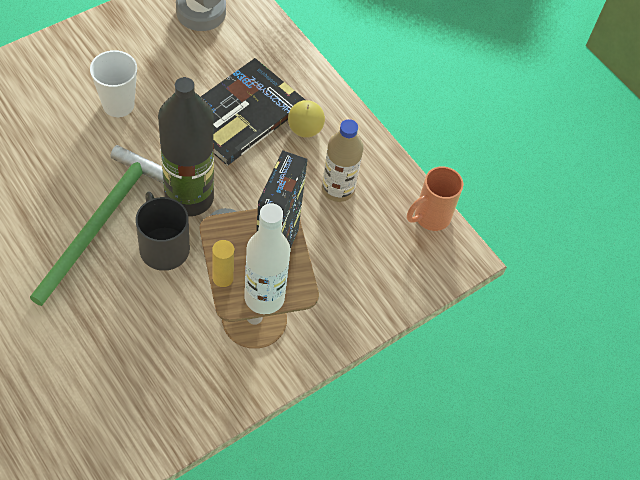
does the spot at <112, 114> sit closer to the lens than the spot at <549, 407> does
yes
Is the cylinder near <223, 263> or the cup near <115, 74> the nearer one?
cylinder
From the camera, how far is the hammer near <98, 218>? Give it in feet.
5.9
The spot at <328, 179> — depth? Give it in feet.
6.0
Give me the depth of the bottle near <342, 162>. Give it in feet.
5.8
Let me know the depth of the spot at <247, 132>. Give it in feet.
6.3
